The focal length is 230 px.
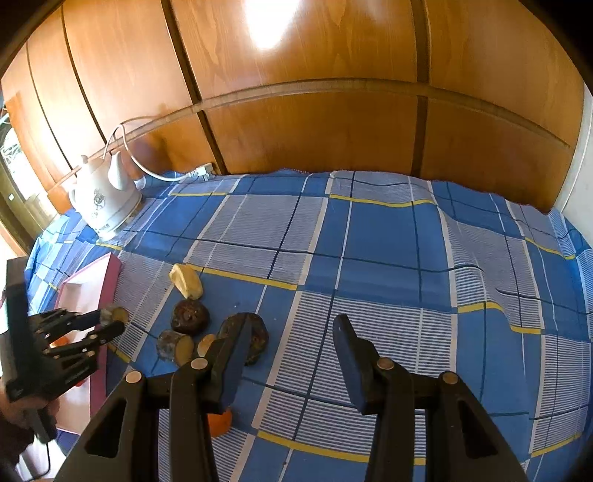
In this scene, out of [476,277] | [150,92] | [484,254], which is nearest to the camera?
[476,277]

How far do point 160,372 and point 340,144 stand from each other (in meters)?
0.421

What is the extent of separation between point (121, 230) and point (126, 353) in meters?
0.300

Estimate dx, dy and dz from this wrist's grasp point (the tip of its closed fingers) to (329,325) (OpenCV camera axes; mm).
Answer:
(36, 29, 86)

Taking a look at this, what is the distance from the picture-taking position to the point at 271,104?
313mm

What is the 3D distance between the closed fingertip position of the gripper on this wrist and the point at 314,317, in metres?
0.098

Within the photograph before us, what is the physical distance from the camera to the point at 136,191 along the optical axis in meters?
0.421

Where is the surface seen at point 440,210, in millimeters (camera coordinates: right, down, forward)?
(202, -67, 258)

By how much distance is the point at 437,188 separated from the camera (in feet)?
1.012

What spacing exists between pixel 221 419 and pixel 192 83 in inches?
19.66

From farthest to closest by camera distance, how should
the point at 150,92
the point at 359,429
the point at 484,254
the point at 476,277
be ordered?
the point at 150,92 > the point at 484,254 > the point at 476,277 > the point at 359,429

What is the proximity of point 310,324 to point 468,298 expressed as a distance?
17.3 centimetres

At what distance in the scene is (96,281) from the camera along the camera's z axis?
0.298m

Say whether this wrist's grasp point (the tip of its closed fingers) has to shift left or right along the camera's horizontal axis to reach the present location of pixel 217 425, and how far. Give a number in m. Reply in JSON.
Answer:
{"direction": "left", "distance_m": 0.061}

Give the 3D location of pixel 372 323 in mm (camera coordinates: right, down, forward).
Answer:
(79, 63, 208)

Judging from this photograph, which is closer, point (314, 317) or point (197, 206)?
point (314, 317)

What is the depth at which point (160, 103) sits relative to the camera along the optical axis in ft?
1.081

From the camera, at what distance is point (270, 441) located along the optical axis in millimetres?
150

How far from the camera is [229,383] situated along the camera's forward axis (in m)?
0.071

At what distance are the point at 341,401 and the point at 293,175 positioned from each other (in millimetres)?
346

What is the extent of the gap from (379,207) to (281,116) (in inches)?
8.67

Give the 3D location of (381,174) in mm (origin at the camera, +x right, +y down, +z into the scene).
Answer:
(152, -142, 345)

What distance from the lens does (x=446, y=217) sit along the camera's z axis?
24.6 centimetres

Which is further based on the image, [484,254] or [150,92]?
[150,92]

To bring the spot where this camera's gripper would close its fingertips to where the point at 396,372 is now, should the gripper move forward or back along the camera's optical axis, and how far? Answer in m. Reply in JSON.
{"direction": "back", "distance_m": 0.063}

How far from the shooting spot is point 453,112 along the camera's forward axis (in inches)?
9.03

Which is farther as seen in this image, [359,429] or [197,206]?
[197,206]
